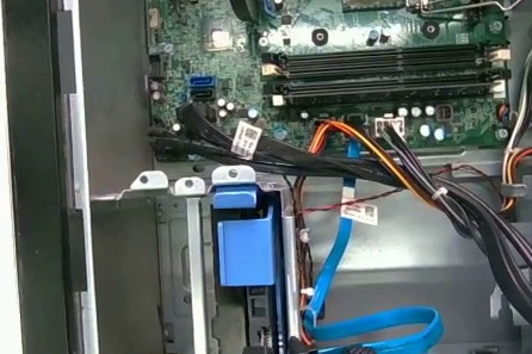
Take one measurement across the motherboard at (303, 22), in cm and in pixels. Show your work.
Physical span ≈ 24.6 cm
Edges: (148, 22), (506, 22)
Span in pixels = 506 - 148 = 358 px
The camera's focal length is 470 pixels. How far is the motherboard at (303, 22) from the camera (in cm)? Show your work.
Depth = focal length * physical span / span in pixels = 470 * 24.6 / 358 = 32.3 cm
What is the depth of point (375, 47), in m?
0.32
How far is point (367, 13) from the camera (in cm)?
32.4
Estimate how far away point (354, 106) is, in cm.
32.0
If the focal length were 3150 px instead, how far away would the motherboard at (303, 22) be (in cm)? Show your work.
Depth = focal length * physical span / span in pixels = 3150 * 24.6 / 358 = 216.5 cm
